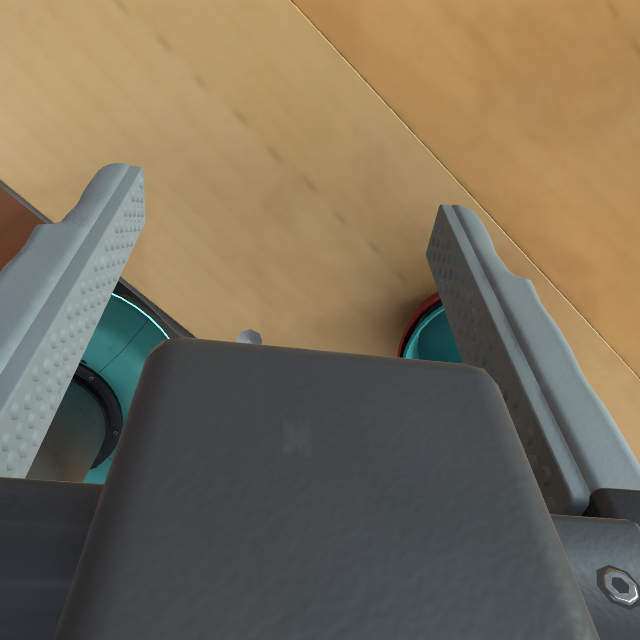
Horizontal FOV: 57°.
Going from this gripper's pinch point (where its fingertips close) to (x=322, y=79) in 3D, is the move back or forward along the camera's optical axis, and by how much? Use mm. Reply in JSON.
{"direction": "forward", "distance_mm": 66}

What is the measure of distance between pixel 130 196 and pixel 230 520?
12.4 centimetres

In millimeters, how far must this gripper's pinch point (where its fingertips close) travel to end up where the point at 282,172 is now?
84

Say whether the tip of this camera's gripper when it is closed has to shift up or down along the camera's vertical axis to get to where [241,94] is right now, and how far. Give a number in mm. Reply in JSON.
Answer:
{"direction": "up", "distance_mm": 59}

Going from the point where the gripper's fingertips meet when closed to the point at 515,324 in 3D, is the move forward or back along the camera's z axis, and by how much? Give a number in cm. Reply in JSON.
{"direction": "back", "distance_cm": 4.8}

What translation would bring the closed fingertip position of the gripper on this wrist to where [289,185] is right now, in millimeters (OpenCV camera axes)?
(-5, -26, 80)

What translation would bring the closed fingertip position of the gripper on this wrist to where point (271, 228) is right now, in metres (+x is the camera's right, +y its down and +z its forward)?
(-0.013, -0.009, 0.086)

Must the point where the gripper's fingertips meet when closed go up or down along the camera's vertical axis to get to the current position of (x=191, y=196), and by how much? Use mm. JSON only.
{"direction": "up", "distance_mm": 21}

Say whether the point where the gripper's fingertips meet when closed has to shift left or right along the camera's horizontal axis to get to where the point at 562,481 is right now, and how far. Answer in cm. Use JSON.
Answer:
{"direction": "right", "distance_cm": 4.4}

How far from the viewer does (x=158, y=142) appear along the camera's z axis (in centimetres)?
23.7

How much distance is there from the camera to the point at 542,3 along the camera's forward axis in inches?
8.91

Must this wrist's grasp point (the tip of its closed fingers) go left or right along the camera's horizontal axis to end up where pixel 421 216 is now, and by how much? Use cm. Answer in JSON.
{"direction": "right", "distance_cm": 5.2}

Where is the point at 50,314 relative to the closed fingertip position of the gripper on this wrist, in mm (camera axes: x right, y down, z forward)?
(-39, 29, -65)

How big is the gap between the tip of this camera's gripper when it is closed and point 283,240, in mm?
89

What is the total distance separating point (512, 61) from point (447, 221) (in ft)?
0.38

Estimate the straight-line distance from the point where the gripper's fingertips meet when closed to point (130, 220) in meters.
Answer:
0.04

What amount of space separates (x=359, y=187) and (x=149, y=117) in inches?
3.50

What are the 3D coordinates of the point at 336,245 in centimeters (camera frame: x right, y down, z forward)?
(0.7, -3.2, 25.6)

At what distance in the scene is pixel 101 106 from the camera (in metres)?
0.23

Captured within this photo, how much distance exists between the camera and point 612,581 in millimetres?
62
